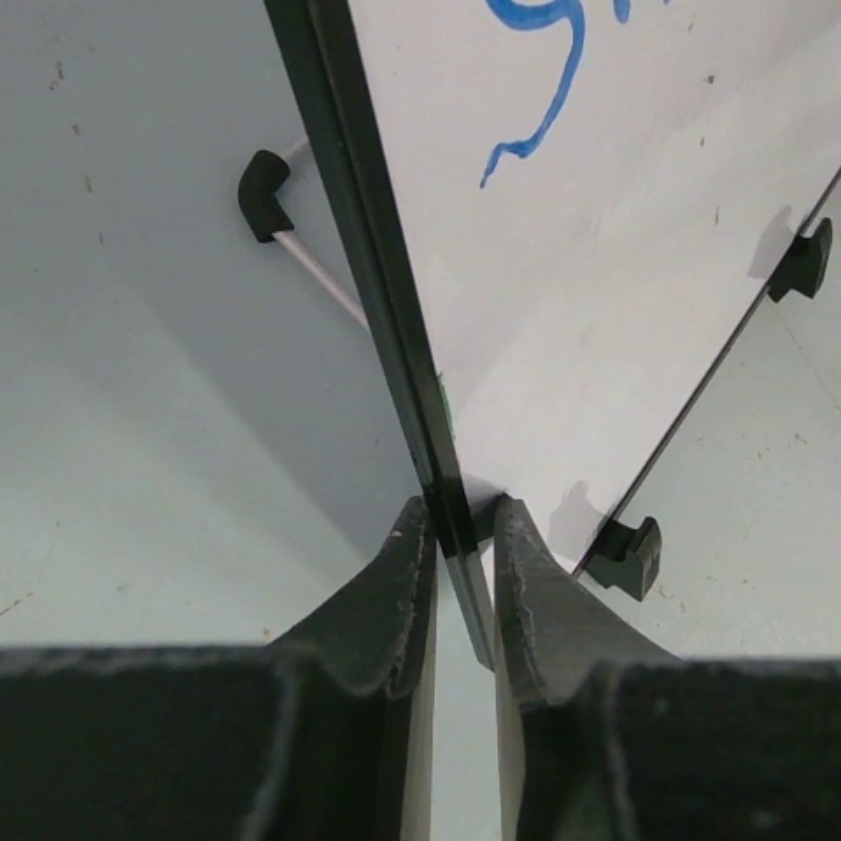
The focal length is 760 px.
Q: How far do I need to slide sideways to line up with the whiteboard at <621, 135>?
(1) right by 2.6 centimeters (2) left by 2.6 centimeters
A: 1
Q: how far ahead along the gripper direction is the whiteboard at <621, 135>
(1) 2.1 centimeters (2) 0.5 centimeters (3) 1.0 centimeters (4) 4.1 centimeters
A: 4
